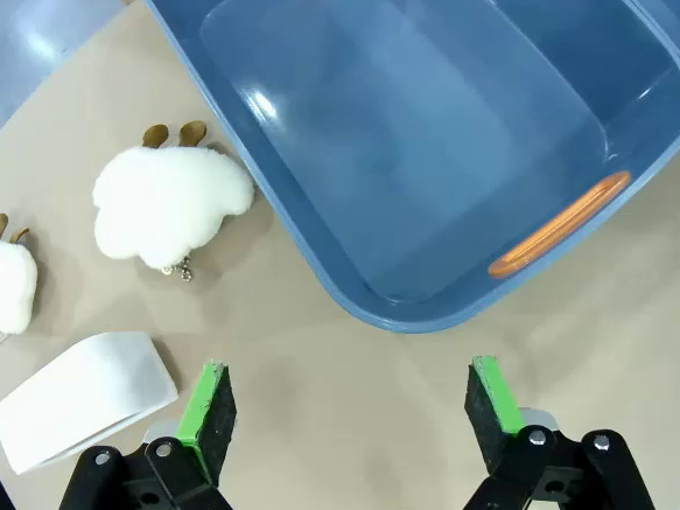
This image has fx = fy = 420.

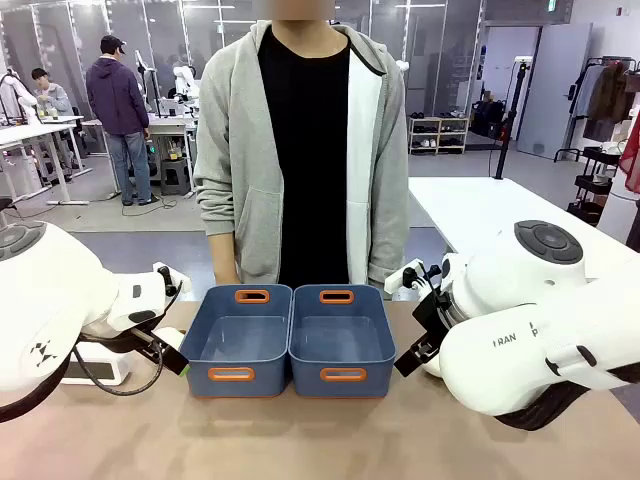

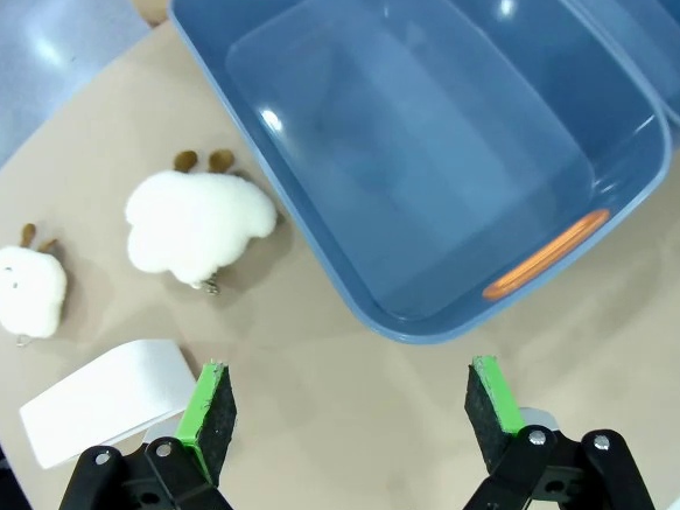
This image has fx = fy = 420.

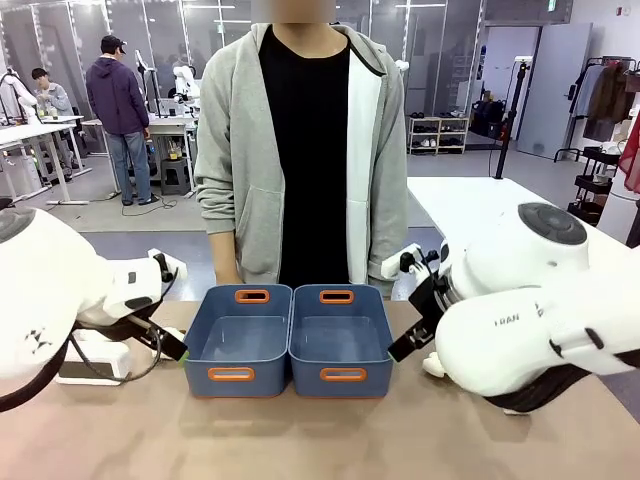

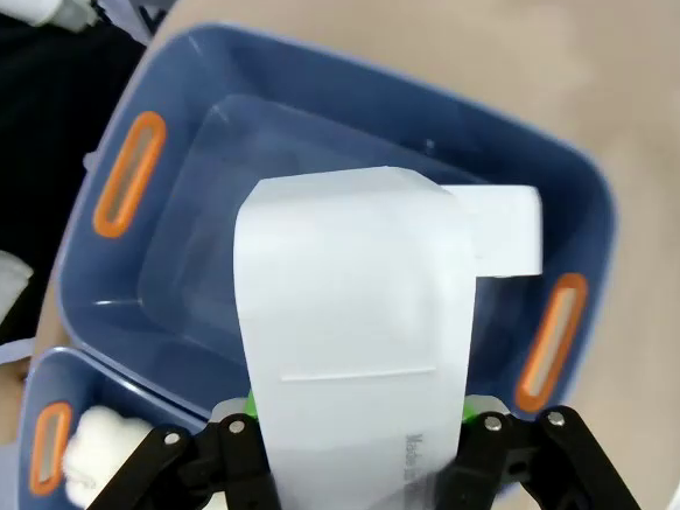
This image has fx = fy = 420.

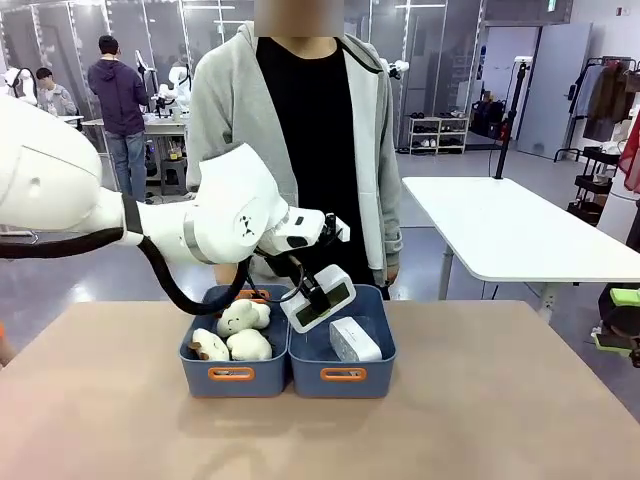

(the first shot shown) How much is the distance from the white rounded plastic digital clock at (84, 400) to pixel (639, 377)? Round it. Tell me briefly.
Looks like 33 centimetres.

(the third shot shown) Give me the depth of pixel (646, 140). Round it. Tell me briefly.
Maybe 19 centimetres.

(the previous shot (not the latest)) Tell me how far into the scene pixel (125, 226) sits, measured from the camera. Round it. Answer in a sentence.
Its depth is about 25 centimetres.

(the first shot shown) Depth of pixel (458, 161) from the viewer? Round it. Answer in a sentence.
Pixel (458, 161) sits about 24 centimetres away.

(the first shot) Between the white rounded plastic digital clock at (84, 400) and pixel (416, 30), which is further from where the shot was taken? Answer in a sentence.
I'd go with pixel (416, 30).

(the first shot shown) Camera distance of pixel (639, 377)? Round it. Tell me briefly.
About 21 centimetres.

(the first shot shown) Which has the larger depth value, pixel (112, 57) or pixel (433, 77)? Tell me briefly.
Looks like pixel (112, 57).

